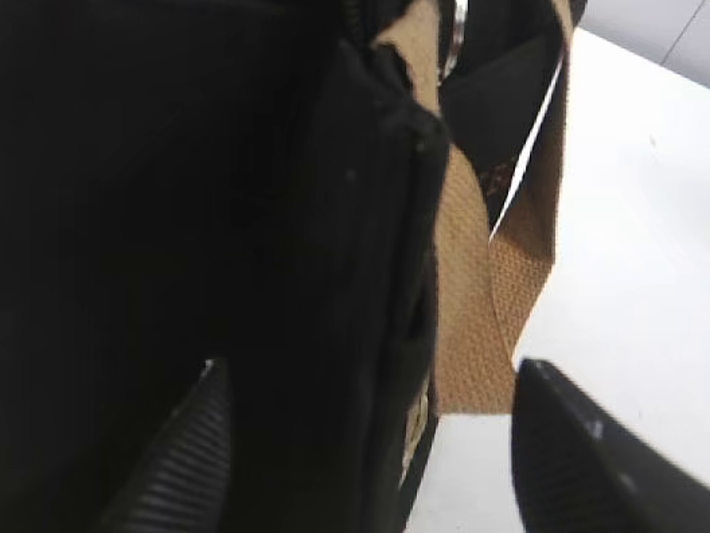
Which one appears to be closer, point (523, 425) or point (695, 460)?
point (523, 425)

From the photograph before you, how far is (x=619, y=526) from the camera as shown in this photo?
0.247 ft

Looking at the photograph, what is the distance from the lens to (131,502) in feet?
0.252

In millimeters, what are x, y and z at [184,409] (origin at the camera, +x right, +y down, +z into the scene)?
(-25, 21, 97)

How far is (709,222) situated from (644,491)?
1.441ft

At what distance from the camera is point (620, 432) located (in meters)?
0.092

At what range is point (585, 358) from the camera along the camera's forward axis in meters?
0.339

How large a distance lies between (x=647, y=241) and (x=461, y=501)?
0.240 metres

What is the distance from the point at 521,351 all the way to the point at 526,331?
15 mm

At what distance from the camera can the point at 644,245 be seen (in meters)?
0.420

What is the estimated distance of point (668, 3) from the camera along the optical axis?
2.074 feet

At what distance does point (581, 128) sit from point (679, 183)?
81 mm

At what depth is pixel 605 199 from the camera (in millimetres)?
446

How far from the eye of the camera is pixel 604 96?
0.557m

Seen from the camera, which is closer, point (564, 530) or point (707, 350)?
point (564, 530)

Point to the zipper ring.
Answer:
(452, 16)

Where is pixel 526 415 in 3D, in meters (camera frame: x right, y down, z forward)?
(0.028, 0.024, 0.108)

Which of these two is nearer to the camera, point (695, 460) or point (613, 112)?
point (695, 460)
